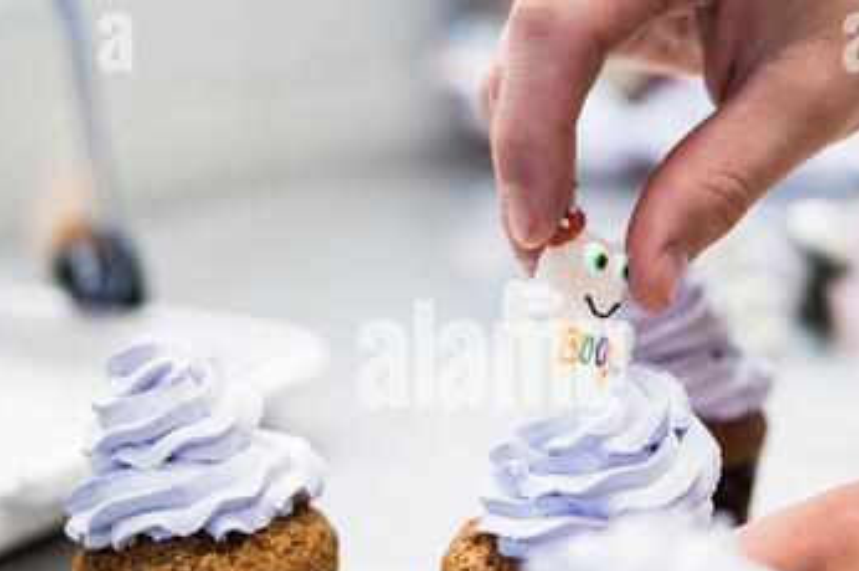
Prompt: How wide should I open the fingers to get around the white sugar ghost decoration near <569, 321>? I need it in centimeters. Tell me briefly.
Response: 3.2 centimeters wide.

Prompt: The length of the white sugar ghost decoration near <569, 321> is what? I need it in centimeters. Tell me briefly.
Response: Maybe 5.0 centimeters.

Prompt: What's the z-distance of the white sugar ghost decoration near <569, 321> from the camera? I need it in centimeters. Tell me briefly.
Response: It's about 47.1 centimeters away.

